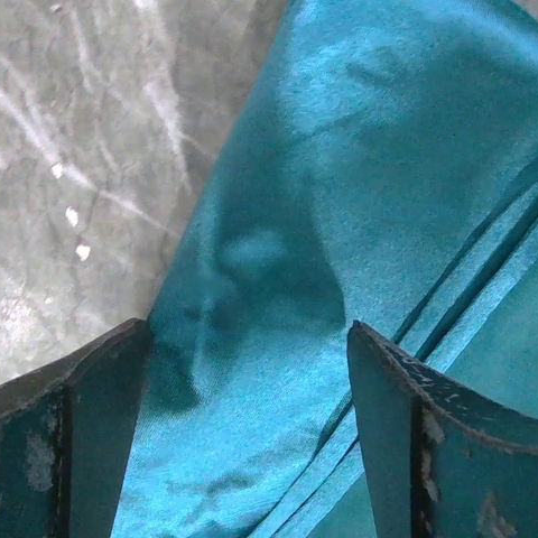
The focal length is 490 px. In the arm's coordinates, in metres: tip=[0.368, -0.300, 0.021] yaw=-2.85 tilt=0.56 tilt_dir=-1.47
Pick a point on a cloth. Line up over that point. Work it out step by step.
Cloth: pixel (423, 207)
Where the gripper would land: (245, 325)
Gap right in the image ≈ 0.055 m
Gap up in the image ≈ 0.036 m
Image right, in the arm's axes = (cos(yaw), sin(yaw)) = (cos(-2.85), sin(-2.85)) = (-0.958, -0.287)
Image up, in the arm's axes = (-sin(yaw), cos(yaw)) = (0.287, -0.958)
Move = gap right * image right + gap up * image up = 0.055 * (-0.958, -0.287) + 0.036 * (0.287, -0.958) = (-0.042, -0.050) m
Goal = tip + move = (0.368, -0.300) + (-0.042, -0.050) = (0.326, -0.350) m
Distance to move = sqrt((-0.042)^2 + (-0.050)^2) = 0.065 m
Already lined up (within 0.02 m)? 0.065 >= 0.02, so no
